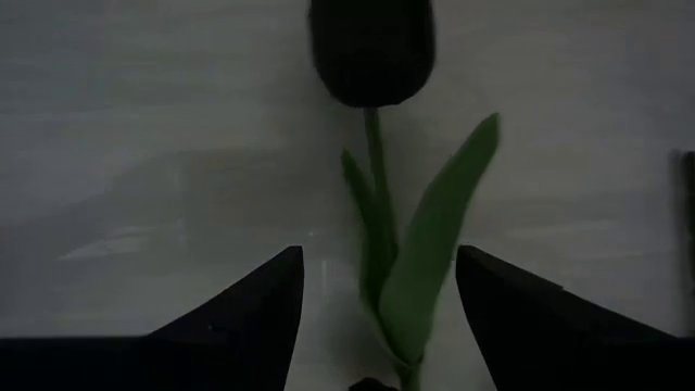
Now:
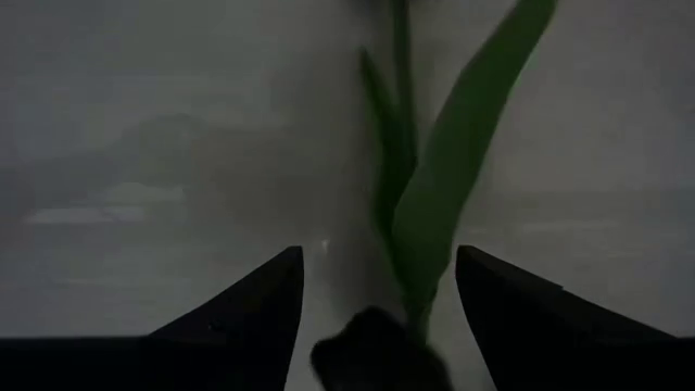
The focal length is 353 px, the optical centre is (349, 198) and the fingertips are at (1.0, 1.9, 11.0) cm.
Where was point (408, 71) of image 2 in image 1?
[384, 164]
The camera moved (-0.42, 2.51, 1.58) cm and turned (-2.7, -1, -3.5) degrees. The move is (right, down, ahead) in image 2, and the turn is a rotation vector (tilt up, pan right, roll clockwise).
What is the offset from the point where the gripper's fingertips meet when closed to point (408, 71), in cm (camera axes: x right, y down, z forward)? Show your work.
Same point in image 1: (384, 164)
Lens distortion: small
Corrected for the turn = (384, 164) rotated by (2.7, 1, 3.5) degrees = (393, 149)
Parallax in y = 149 - 71 = 78 px
Pixels from centre = 149 - 198 = -49 px
Depth = (focal length · move down - pixels from centre · move ahead) / parallax = (353 · 2.51 - (-49) · 1.58) / 78 = (886.03 - (-77.42)) / 78 = 963.45 / 78 = 12.4 cm
Right of the camera = (x - centre x) · depth / focal length = (408 - 349) · 12.4 / 353 = 2.1 cm
Down from the camera = (y - centre y) · depth / focal length = (71 - 198) · 12.4 / 353 = -4.5 cm
From the fingertips = (right, down, depth) - fingertips = (2.1, -4.5, 12.4) - (1.0, 1.9, 11.0) = (1.1, -6.4, 1.4) cm
Between the fingers? no
